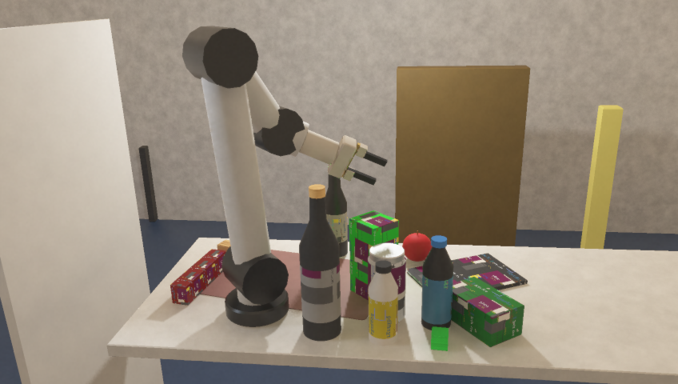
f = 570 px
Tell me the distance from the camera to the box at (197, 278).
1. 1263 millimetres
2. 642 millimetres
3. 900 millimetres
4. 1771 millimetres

1

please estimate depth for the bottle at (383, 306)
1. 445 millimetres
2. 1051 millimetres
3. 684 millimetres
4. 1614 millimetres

2

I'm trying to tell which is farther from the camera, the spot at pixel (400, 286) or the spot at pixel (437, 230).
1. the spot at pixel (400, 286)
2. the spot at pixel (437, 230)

2

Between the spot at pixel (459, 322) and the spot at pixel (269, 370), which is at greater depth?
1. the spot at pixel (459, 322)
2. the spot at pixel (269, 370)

2

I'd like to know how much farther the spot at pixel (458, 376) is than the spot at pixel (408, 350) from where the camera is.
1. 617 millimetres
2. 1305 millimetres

2

